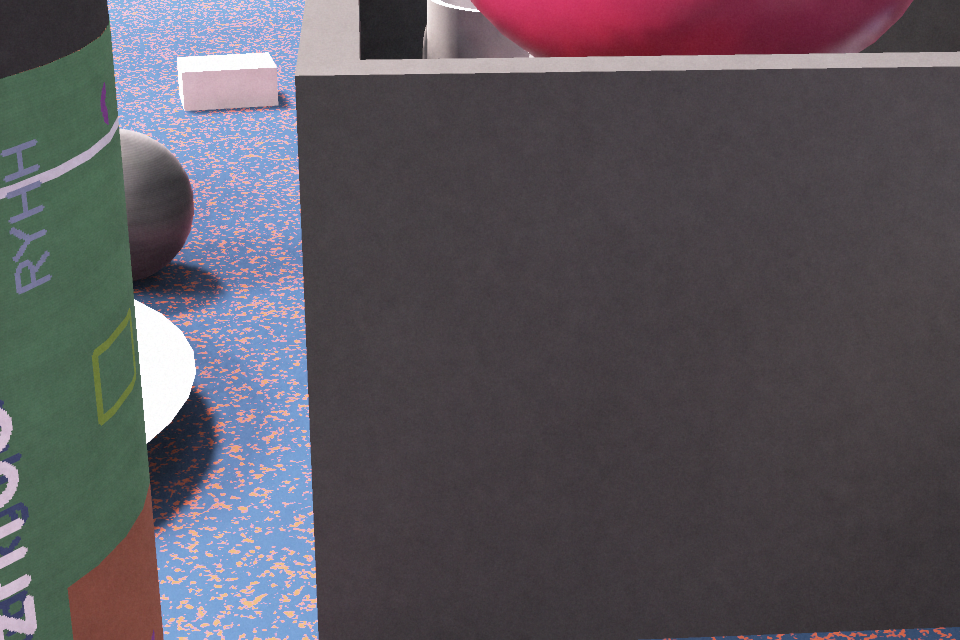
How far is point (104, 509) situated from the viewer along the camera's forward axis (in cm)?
17.8

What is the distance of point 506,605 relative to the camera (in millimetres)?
321

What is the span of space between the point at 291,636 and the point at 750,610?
0.313 feet

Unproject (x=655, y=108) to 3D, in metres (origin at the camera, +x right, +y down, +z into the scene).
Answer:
(0.032, -0.038, 0.283)

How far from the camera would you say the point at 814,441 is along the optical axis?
1.023 feet

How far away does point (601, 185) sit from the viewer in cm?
28.8

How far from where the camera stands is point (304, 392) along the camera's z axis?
437mm

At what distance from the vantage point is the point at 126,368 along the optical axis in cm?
18.1

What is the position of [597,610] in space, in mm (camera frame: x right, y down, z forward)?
(24, 60, 323)

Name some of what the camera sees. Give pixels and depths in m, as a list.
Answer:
- block [227,81]: 0.709 m

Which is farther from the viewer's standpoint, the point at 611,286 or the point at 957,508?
the point at 957,508

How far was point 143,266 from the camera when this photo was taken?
49.8cm

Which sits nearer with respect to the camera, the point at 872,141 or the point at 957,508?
the point at 872,141

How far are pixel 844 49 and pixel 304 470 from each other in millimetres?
178

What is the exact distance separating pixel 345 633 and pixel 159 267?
0.215 meters

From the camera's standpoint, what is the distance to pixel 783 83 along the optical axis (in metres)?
0.283
